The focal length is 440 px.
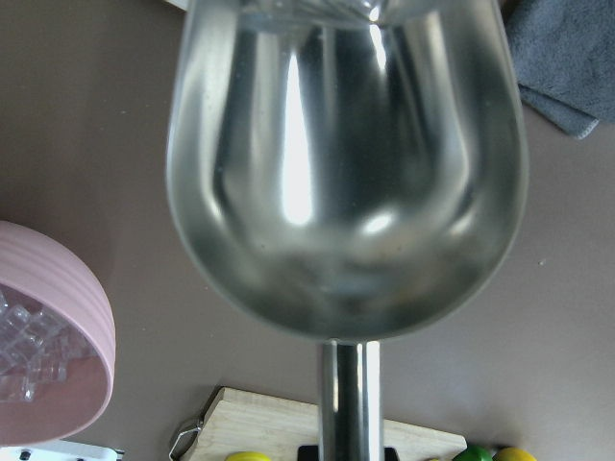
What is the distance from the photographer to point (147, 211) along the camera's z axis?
34.2 centimetres

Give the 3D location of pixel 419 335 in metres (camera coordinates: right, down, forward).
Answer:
(0.113, 0.108, 0.452)

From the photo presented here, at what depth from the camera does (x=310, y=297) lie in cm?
9.7

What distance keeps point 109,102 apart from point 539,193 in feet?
1.074

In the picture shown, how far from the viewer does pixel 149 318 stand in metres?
0.410

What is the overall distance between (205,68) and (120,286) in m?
0.290

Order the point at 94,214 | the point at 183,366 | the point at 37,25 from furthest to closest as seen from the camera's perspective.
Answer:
1. the point at 183,366
2. the point at 94,214
3. the point at 37,25

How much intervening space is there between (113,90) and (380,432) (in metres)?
0.275

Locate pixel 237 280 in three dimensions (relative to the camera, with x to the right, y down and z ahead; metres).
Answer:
(-0.016, 0.012, 0.102)

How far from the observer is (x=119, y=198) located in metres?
0.333

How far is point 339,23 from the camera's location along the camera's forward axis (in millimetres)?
145

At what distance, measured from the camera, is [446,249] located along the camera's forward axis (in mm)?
107

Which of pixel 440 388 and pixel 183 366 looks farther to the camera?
pixel 440 388

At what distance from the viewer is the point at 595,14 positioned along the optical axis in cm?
26.6

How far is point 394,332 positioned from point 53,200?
31.7 centimetres

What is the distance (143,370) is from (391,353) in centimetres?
25.6

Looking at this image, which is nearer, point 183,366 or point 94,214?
point 94,214

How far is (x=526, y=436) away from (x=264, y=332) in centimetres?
40.5

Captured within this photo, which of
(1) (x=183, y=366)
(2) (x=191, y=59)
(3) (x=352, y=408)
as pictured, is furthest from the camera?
(1) (x=183, y=366)

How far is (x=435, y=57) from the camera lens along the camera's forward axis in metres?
0.153

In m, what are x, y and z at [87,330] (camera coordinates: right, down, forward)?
(-0.140, 0.064, 0.281)

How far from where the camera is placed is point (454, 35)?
0.535 ft
